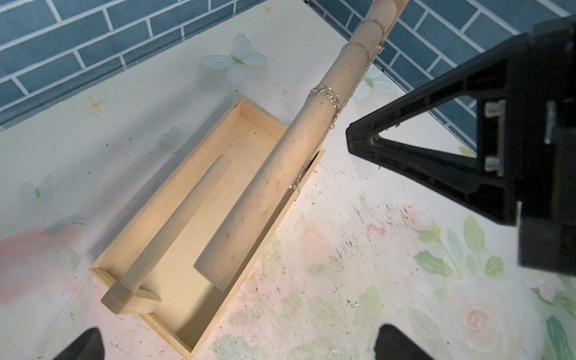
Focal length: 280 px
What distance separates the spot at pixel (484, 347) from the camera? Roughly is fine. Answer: Around 40 centimeters.
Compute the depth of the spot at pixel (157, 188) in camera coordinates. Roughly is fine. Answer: Around 37 centimeters.
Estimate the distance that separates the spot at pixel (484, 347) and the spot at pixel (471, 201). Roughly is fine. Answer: Around 37 centimeters.
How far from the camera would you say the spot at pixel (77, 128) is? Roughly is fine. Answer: Around 37 centimeters.
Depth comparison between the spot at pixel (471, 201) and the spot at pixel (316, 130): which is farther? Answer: The spot at pixel (316, 130).
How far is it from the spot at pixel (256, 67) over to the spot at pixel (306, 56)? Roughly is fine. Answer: Around 10 centimeters.
